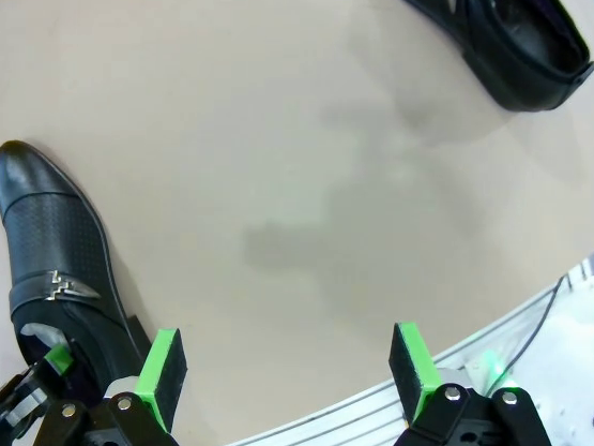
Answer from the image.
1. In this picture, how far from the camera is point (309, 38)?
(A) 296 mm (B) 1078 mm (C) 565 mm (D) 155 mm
(A)
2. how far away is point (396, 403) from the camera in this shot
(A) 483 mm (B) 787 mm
(A)
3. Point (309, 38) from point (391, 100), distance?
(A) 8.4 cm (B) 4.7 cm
(A)
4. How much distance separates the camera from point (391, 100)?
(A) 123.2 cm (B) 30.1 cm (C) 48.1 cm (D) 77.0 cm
(B)
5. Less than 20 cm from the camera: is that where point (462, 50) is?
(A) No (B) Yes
(A)
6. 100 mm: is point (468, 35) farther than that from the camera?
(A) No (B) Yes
(B)
